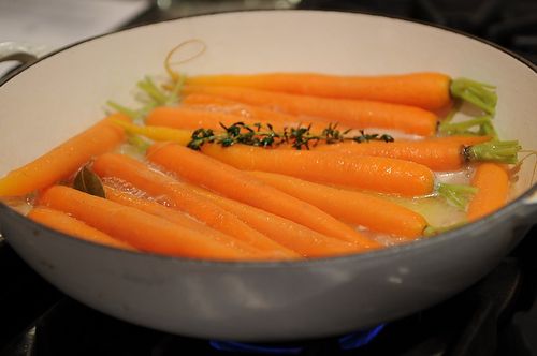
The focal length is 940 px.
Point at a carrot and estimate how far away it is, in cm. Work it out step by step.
Position in the image: (364, 87)
Edge pixels: (188, 78), (493, 93)
Apparent size = √((493 − 188)² + (93 − 78)²) = 305 px
Physical size ≈ 17.1 cm
Distance from the camera = focal length × physical size / apparent size = 940 × 17.1 / 305 = 52.7 cm
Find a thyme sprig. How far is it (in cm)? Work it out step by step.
Position in the image: (277, 138)
Edge pixels: (193, 136), (391, 136)
Apparent size = 391 − 193 = 198 px
Physical size ≈ 10.2 cm
Distance from the camera = focal length × physical size / apparent size = 940 × 10.2 / 198 = 48.4 cm
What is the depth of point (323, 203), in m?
0.445
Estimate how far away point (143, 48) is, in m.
0.557
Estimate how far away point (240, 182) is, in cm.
45.3
